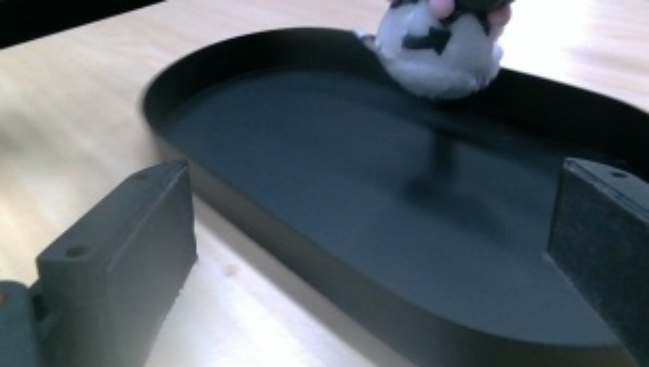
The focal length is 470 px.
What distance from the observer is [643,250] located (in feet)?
0.236

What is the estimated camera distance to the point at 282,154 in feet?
0.835

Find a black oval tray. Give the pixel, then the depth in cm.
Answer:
(308, 210), 21.6 cm

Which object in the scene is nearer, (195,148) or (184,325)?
(184,325)

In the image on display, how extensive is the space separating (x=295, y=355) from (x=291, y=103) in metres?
0.177

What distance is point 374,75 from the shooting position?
1.018 ft

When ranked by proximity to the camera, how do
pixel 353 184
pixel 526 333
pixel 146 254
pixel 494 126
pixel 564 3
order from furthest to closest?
pixel 564 3 > pixel 494 126 > pixel 353 184 > pixel 526 333 > pixel 146 254

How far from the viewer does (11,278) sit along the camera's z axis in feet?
0.657

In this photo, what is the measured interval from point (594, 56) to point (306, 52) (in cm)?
20.9

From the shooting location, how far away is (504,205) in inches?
8.05

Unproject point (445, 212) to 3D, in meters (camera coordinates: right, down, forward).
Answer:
(0.053, 0.012, 0.205)

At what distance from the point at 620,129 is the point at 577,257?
0.156m

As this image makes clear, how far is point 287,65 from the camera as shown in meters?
0.337

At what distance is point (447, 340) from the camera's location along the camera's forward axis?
0.453 feet

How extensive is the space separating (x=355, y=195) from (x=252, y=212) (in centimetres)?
5.6

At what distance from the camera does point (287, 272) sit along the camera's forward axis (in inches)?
7.52

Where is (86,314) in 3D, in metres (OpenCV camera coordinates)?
(-0.032, 0.018, 0.065)

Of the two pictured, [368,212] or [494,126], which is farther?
[494,126]
